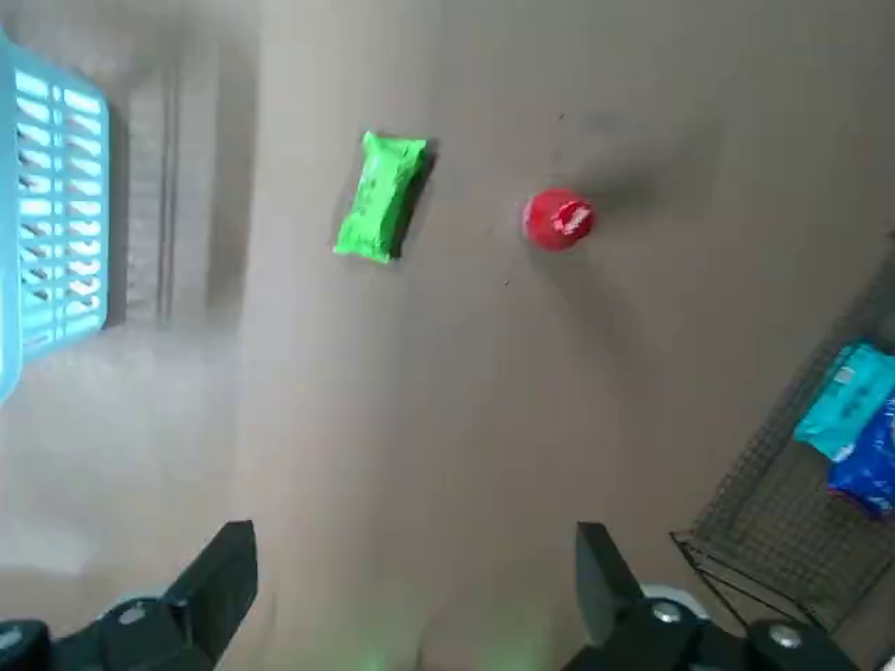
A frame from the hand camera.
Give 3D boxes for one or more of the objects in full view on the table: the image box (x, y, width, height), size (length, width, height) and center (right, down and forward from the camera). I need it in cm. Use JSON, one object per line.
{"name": "red soda can", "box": [523, 189, 74, 61], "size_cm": [4.3, 4.0, 18.4], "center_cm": [8.3, -10.0, 46.2]}
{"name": "green snack packet", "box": [334, 131, 93, 132], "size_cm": [12.6, 6.0, 3.7], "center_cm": [-6.6, -13.5, 53.5]}

